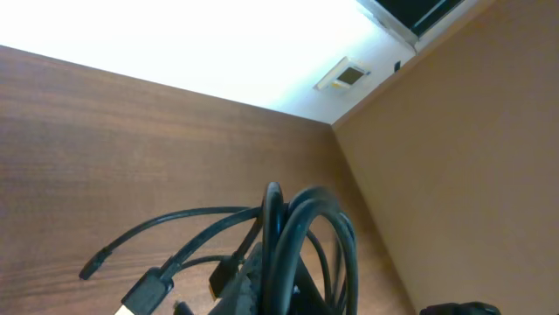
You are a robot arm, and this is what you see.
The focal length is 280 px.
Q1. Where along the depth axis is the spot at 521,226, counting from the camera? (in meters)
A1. 0.67 meters

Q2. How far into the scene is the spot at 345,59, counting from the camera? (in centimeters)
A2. 77 centimeters

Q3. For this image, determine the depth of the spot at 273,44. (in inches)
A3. 26 inches

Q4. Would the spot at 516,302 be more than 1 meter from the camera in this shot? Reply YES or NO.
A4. NO

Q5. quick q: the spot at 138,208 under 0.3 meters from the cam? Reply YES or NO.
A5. NO

